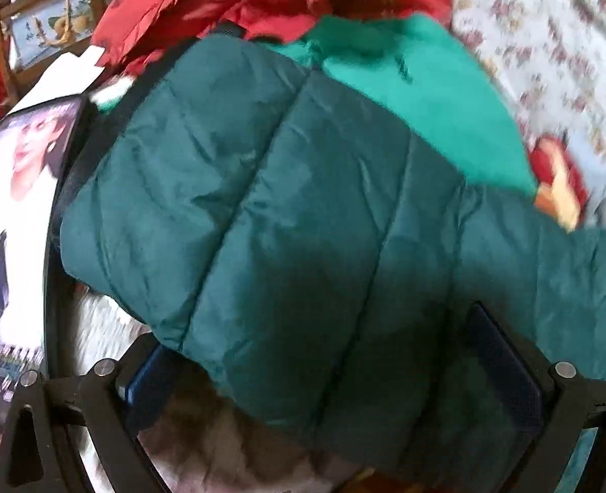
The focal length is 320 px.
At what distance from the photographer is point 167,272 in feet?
0.237

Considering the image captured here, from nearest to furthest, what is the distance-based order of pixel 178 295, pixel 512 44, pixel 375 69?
1. pixel 178 295
2. pixel 375 69
3. pixel 512 44

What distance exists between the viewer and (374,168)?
104mm

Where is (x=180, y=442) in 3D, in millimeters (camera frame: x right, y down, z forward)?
(-46, 72, 93)

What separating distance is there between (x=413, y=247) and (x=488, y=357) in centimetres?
4.6

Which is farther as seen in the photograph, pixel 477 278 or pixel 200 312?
pixel 477 278

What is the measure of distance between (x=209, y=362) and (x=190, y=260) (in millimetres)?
26

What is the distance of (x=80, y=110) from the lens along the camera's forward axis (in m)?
0.110

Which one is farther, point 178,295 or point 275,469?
point 275,469

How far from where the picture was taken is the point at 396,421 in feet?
0.291

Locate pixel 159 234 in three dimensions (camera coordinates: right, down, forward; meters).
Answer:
(-0.036, -0.002, 0.074)

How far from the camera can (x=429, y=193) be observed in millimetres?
115

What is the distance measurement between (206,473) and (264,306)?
77 mm

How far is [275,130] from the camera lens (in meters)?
0.090

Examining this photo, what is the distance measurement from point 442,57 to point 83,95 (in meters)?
0.267

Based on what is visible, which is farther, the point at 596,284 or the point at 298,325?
the point at 596,284

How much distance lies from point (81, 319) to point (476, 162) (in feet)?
0.759

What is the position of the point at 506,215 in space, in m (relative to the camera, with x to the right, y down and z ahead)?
(0.093, -0.013, 0.123)

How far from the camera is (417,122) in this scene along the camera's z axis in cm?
17.3

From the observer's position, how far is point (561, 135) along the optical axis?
0.815 ft

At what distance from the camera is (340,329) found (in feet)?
0.290

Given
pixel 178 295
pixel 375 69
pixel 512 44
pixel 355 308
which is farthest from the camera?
pixel 512 44

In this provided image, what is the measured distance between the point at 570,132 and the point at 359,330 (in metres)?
0.295
